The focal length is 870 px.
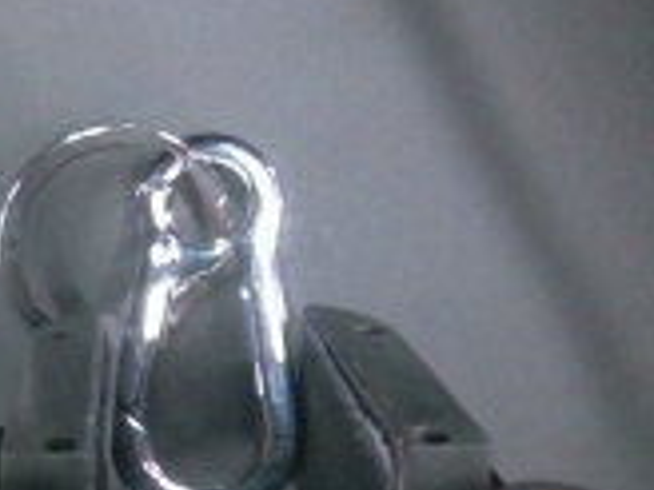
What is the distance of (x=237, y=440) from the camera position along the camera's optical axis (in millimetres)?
100

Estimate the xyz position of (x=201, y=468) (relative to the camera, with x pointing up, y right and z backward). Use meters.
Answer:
(-0.026, -0.014, -0.099)

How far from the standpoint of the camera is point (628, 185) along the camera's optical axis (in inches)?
5.27

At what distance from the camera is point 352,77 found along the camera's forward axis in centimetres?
12.3

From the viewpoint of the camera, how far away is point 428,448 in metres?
0.075

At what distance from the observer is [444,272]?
0.419ft

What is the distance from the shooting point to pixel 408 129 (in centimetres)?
12.6

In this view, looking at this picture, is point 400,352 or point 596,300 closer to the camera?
point 400,352

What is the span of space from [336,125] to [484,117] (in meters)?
0.020

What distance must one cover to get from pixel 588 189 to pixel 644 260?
0.044 feet

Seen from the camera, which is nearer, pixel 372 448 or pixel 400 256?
pixel 372 448

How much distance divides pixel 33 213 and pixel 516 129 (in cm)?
6.7

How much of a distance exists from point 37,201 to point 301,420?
0.151 feet

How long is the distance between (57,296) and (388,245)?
48mm

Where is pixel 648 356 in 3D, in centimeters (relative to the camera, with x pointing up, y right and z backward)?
(-1.6, 4.5, -13.6)

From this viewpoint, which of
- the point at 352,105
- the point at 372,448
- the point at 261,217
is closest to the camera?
the point at 372,448

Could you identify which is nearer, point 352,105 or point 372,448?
point 372,448

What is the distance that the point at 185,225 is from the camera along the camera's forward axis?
96 mm

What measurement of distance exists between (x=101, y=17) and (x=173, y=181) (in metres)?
0.030

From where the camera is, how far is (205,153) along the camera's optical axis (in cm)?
10.8

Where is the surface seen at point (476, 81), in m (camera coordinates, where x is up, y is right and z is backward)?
(0.022, 0.019, -0.128)

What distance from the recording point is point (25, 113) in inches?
4.40

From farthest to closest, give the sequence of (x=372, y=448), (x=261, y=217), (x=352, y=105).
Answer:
1. (x=352, y=105)
2. (x=261, y=217)
3. (x=372, y=448)
